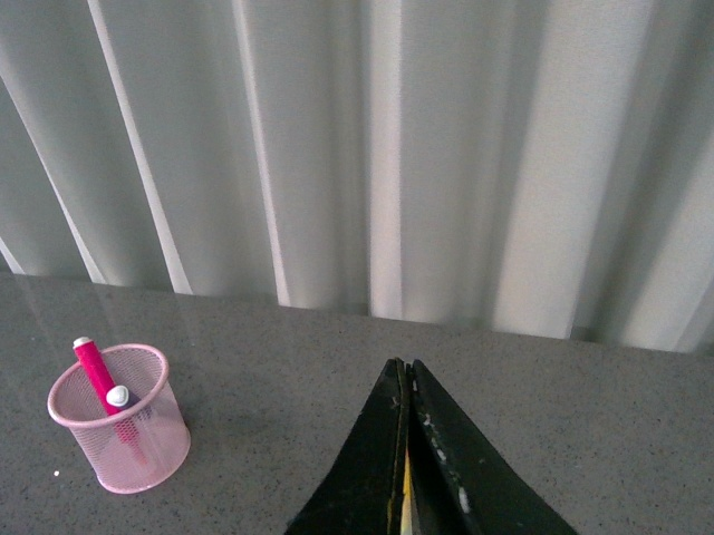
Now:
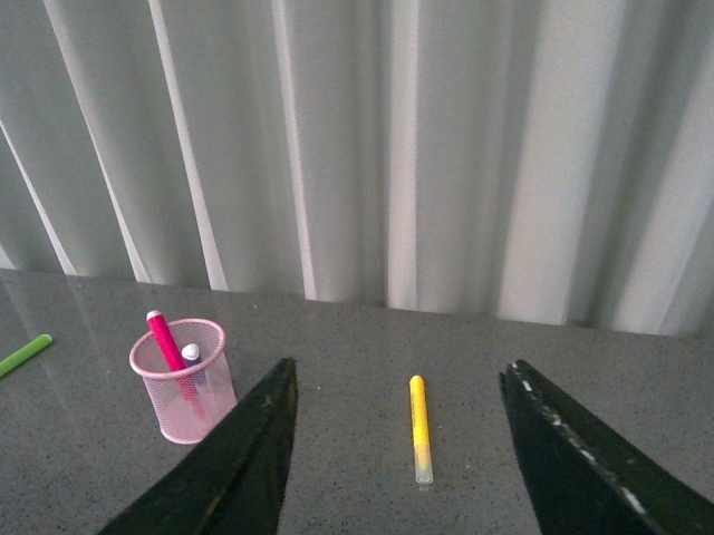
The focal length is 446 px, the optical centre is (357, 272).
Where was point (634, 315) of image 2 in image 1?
[648, 329]
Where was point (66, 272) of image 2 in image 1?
[13, 270]
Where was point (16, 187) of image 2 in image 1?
out of view
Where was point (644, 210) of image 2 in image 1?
[666, 212]
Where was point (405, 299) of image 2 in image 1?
[390, 305]
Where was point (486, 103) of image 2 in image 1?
[486, 83]
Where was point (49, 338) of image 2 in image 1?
out of view
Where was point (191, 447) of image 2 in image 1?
[129, 499]
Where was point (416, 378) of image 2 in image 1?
hidden
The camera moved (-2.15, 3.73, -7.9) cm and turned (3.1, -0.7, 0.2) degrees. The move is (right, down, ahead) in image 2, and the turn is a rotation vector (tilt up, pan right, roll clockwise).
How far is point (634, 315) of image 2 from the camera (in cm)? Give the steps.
Match in image 1: (648, 329)
Lens distortion: small
Corrected for the turn = (648, 329) rotated by (-3.1, 0.7, -0.2) degrees = (659, 353)
Parallax in y = 353 - 315 = 38 px
Pixels from centre = 353 - 272 = 81 px
Depth = (focal length · move down - pixels from centre · move ahead) / parallax = (446 · 3.73 - 81 · (-7.9)) / 38 = (1663.58 - (-639.9)) / 38 = 2303.48 / 38 = 60.6 cm
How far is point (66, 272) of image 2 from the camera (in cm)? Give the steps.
Match in image 1: (13, 270)
Lens distortion: small
Corrected for the turn = (13, 270) rotated by (-3.1, 0.7, -0.2) degrees = (21, 295)
Parallax in x = 21 - 66 = -45 px
Pixels from centre = 21 - 357 = -336 px
Depth = (focal length · move right - pixels from centre · move ahead) / parallax = (446 · (-2.15) - (-336) · (-7.9)) / (-45) = (-958.9 - 2654.4) / (-45) = -3613.3 / (-45) = 80.3 cm
